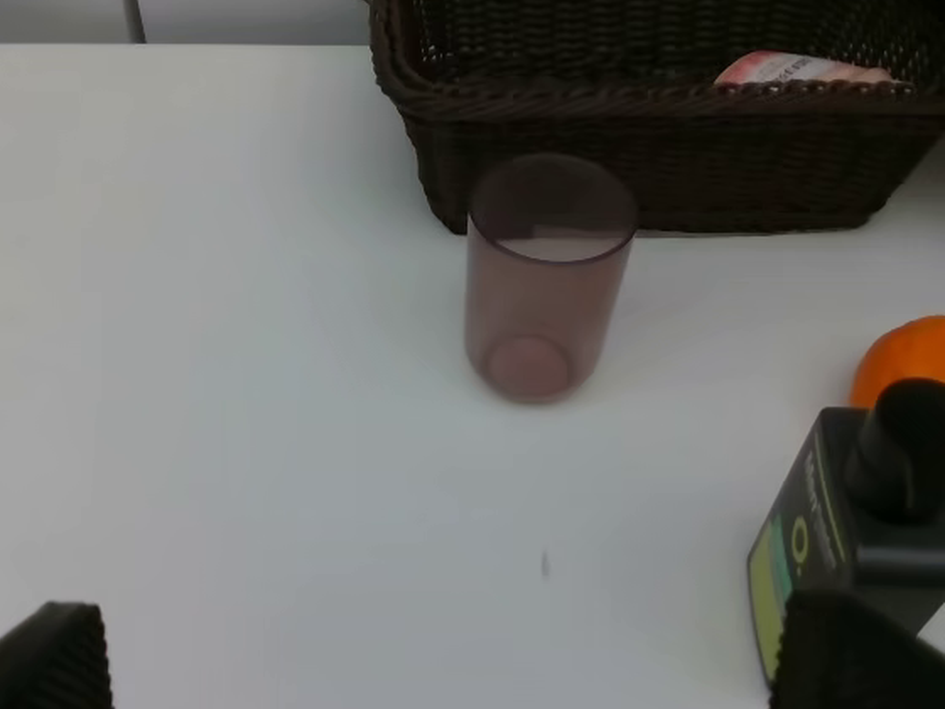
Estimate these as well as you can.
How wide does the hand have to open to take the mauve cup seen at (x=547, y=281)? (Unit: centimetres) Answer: 6 centimetres
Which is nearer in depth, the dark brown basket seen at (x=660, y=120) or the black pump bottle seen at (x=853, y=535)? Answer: The black pump bottle
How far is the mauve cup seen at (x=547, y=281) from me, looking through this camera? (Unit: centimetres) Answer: 40 centimetres
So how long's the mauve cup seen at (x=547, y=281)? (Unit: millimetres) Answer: 110 millimetres
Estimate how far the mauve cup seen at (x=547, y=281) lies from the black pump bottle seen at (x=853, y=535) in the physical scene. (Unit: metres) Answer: 0.15 metres
